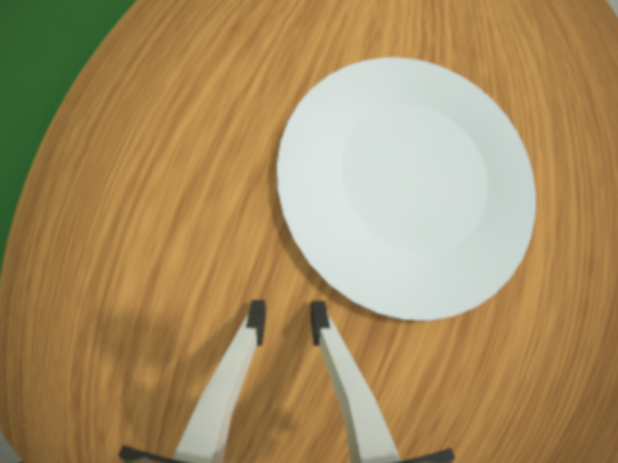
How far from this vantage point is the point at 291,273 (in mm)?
196

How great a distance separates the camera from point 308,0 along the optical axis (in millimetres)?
244

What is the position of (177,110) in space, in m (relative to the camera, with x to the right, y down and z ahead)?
(-0.126, -0.117, 0.227)

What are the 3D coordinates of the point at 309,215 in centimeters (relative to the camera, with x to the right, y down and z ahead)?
(0.1, -1.1, 18.9)

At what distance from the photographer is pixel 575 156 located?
0.633 feet

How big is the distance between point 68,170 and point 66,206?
0.153ft

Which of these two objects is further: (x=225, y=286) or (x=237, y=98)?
(x=237, y=98)

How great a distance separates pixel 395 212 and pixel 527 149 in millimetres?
159

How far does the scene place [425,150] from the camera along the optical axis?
0.657ft

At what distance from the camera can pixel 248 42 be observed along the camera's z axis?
0.24m

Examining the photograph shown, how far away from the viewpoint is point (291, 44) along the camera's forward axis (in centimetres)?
23.2

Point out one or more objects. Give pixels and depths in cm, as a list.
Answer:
- plate (407,188): 19.6 cm

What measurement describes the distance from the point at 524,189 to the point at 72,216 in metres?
0.43

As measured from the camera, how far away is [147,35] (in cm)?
25.7

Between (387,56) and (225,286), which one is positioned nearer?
(225,286)

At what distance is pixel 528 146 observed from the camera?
0.20 metres

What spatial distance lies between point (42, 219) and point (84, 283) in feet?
0.40
